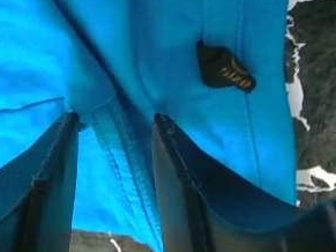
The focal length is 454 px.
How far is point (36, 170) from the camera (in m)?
0.094
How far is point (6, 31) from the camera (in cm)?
13.1
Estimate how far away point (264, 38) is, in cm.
12.1
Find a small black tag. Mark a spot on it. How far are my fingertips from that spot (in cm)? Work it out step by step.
Where the fingertips would meet: at (113, 121), depth ~ 14.9 cm
Small black tag: at (224, 66), depth ~ 12.4 cm
Forward = object depth - fingertip depth = 12.4 - 14.9 = -2.5 cm
Right of the fingertips ~ 3.1 cm
Down from the fingertips ~ -1.8 cm
Straight-line distance = sqrt(forward**2 + right**2 + down**2) = sqrt((-2.5)**2 + 3.1**2 + (-1.8)**2) = 4.4 cm
